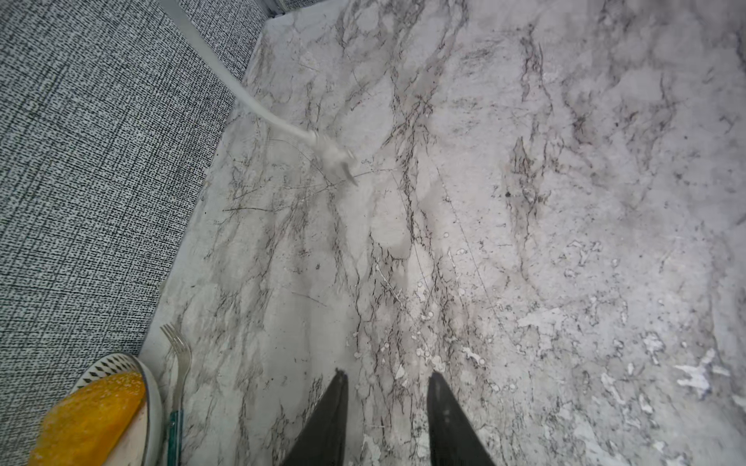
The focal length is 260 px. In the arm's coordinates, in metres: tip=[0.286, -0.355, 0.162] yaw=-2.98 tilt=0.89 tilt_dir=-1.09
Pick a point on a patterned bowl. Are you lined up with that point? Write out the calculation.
Patterned bowl: at (136, 444)
Spot straight below the gripper: (444, 360)
Error right in the image ≈ -0.389 m
Error up in the image ≈ -0.097 m
Image right, in the arm's axes = (cos(yaw), sin(yaw)) = (cos(-2.98), sin(-2.98)) = (-0.987, -0.161)
Image up, in the arm's axes = (-sin(yaw), cos(yaw)) = (0.161, -0.987)
Move = error right × image right + error up × image up = -0.389 × (-0.987, -0.161) + (-0.097) × (0.161, -0.987) = (0.368, 0.158) m
Goal = tip + move = (0.286, -0.355) + (0.368, 0.158) = (0.654, -0.197) m
Distance to move = √(0.368² + 0.158²) = 0.400 m
Lined up (within 0.02 m)? 0.400 ≥ 0.02, so no
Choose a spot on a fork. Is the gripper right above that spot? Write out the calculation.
Fork: at (175, 335)
Spot straight below the gripper: (444, 360)
Error right in the image ≈ -0.364 m
Error up in the image ≈ 0.023 m
Image right, in the arm's axes = (cos(yaw), sin(yaw)) = (cos(-2.98), sin(-2.98)) = (-0.987, -0.161)
Image up, in the arm's axes = (-sin(yaw), cos(yaw)) = (0.161, -0.987)
Move = error right × image right + error up × image up = -0.364 × (-0.987, -0.161) + 0.023 × (0.161, -0.987) = (0.363, 0.036) m
Goal = tip + move = (0.286, -0.355) + (0.363, 0.036) = (0.649, -0.319) m
Distance to move = √(0.363² + 0.036²) = 0.365 m
Lined up (within 0.02 m)? 0.365 ≥ 0.02, so no
